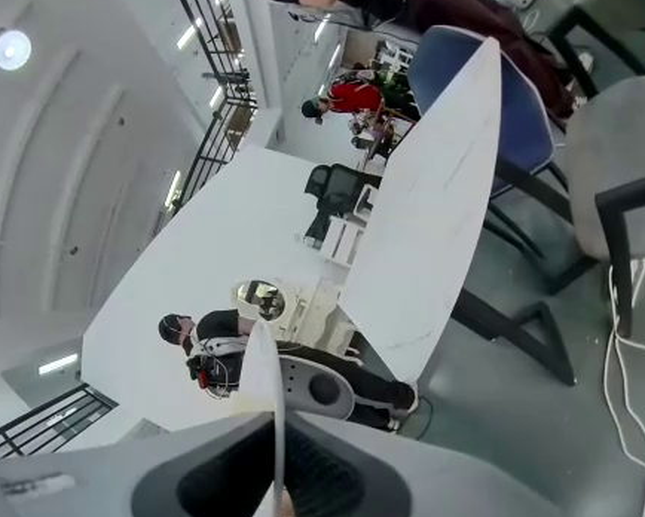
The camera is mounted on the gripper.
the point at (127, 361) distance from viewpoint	6.5 feet
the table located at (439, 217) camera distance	1.3 feet
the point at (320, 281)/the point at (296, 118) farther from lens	the point at (296, 118)
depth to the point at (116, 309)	6.7 feet
